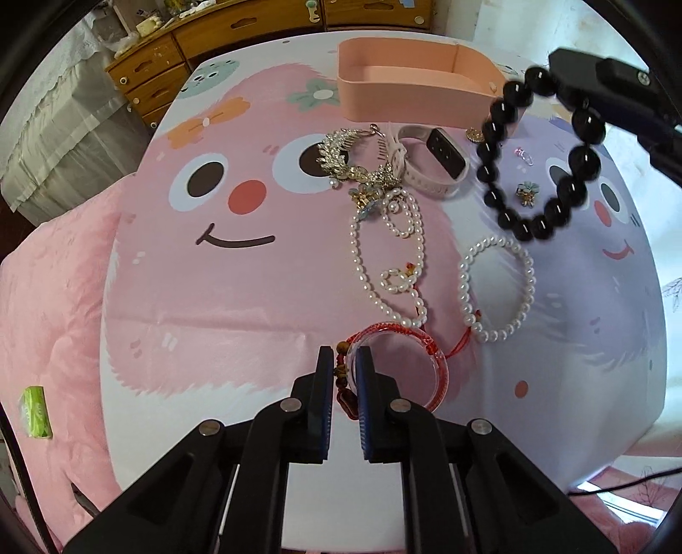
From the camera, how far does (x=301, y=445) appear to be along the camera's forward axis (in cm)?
6.6

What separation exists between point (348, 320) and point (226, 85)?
0.36 m

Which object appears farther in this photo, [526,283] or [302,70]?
[302,70]

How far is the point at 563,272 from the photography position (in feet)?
0.52

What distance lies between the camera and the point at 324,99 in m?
0.23

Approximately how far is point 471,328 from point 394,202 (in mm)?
104

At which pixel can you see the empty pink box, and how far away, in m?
(409, 96), 0.174 m

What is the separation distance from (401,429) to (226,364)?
0.443 ft

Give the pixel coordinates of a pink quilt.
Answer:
(50, 319)

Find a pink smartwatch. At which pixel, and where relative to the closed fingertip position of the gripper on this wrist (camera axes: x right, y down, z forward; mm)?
(438, 160), offset (83, -143, 59)

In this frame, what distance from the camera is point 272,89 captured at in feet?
0.79

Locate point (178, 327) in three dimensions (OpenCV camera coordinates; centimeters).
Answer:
(-12.4, 2.9, 17.4)

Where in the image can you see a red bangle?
(434, 362)

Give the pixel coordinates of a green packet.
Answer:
(36, 411)

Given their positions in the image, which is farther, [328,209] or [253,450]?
[328,209]

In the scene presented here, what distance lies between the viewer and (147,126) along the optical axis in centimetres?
77.2

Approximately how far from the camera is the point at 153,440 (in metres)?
0.15

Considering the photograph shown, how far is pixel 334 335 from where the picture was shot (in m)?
0.16

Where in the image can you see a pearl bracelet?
(497, 289)

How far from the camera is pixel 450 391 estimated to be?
0.15m

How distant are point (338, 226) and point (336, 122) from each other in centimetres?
11.8

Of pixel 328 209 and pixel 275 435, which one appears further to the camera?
pixel 328 209

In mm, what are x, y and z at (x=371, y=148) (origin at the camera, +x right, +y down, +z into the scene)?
(27, -120, 200)
